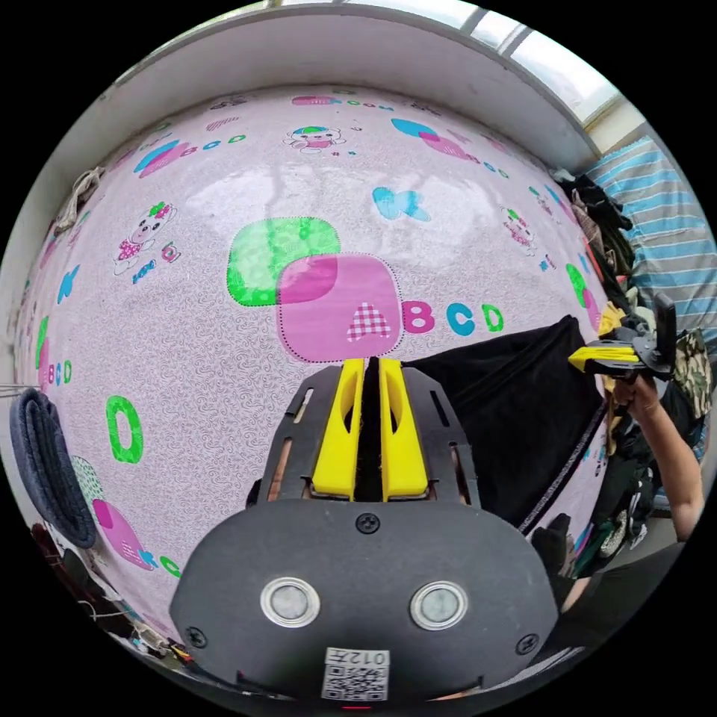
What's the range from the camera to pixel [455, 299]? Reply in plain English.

The depth of pixel [455, 299] is 29.7cm.

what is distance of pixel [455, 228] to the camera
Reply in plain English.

From the lens, pixel [455, 228] is about 32.6cm away.

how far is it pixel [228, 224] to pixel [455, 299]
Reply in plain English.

The segment joining pixel [228, 224] and pixel [455, 299] has a length of 37.7cm.

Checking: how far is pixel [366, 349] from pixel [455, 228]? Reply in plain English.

Taking depth into account, pixel [366, 349] and pixel [455, 228] are 30.3cm apart.

